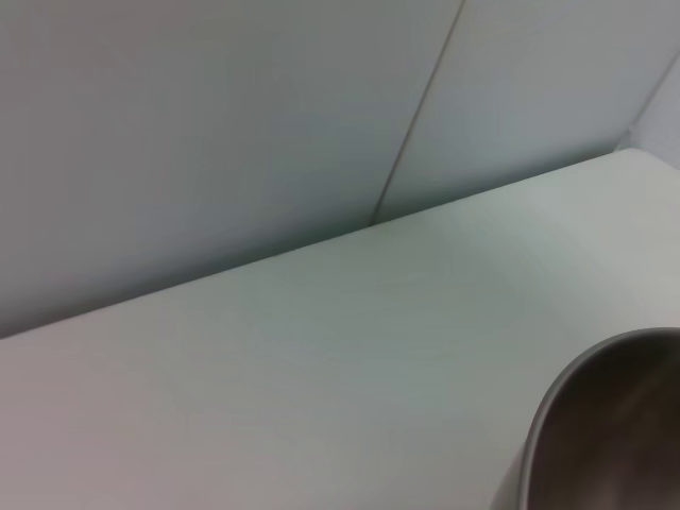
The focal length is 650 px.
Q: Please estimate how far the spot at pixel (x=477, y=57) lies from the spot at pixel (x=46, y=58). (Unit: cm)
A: 27.3 centimeters
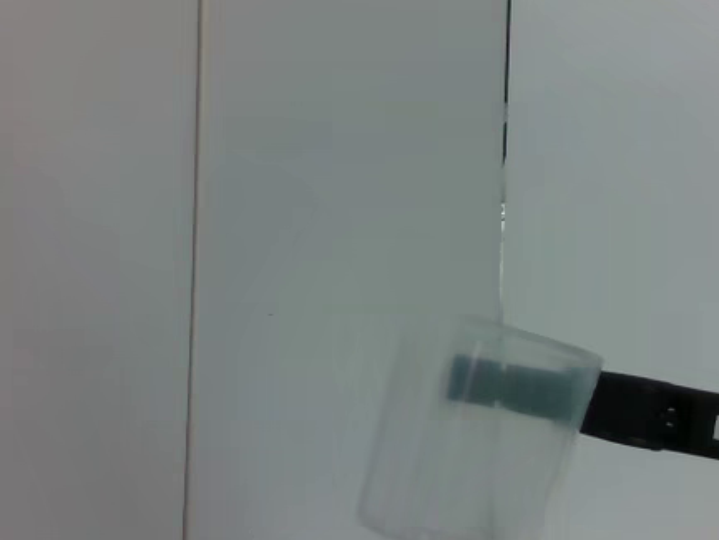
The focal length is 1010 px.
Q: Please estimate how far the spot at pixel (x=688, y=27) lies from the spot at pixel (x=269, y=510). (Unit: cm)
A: 52.9 centimeters
